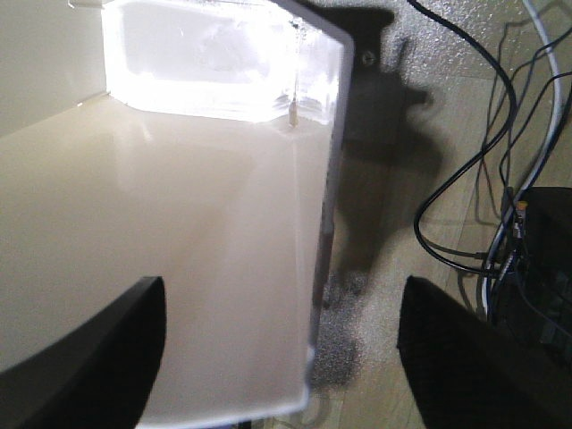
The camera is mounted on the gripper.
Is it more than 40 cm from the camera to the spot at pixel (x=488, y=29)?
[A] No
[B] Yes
[B]

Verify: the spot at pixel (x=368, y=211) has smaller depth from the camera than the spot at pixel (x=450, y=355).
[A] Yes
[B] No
[B]

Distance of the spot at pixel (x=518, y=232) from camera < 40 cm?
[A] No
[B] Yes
[A]

